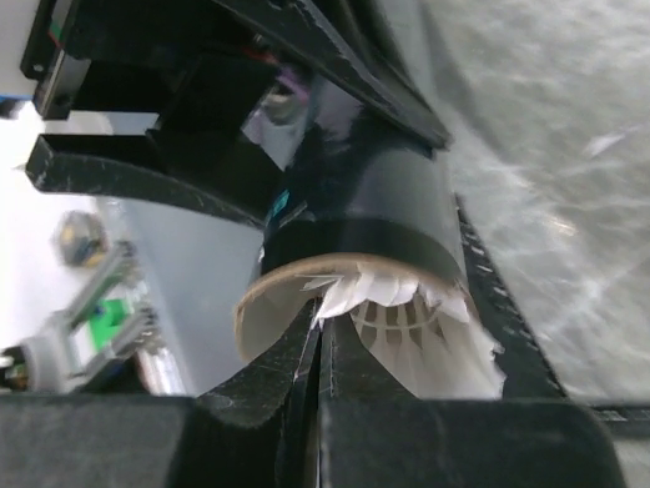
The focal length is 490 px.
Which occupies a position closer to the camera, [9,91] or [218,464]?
[218,464]

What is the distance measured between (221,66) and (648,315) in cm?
31.5

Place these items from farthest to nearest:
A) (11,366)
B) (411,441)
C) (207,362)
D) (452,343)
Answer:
(11,366) → (207,362) → (452,343) → (411,441)

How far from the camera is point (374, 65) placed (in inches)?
6.82

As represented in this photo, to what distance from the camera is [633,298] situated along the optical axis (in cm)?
33.1

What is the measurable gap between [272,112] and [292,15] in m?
0.424

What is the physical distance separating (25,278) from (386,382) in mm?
2768

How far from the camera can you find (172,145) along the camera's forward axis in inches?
8.02

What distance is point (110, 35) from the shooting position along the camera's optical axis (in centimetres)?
15.5

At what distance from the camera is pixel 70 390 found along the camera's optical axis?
888 mm

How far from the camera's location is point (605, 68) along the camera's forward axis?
33.8cm

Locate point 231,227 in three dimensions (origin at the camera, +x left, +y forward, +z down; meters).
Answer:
(0.118, 0.626, -0.020)

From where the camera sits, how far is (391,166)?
15.5cm

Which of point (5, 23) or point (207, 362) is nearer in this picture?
point (5, 23)

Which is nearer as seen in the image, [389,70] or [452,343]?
[452,343]

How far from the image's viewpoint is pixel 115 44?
15.9cm

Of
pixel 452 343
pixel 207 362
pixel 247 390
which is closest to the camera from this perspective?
pixel 247 390

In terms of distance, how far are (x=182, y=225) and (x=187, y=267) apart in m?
0.061

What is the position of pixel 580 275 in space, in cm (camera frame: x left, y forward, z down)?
(-18.9, 35.3, 2.3)

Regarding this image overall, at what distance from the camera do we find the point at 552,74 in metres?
0.363

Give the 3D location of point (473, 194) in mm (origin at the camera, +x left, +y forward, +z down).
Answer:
(-125, 409, -42)

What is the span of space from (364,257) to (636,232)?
293 millimetres

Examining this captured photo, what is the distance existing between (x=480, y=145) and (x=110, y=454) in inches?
16.10
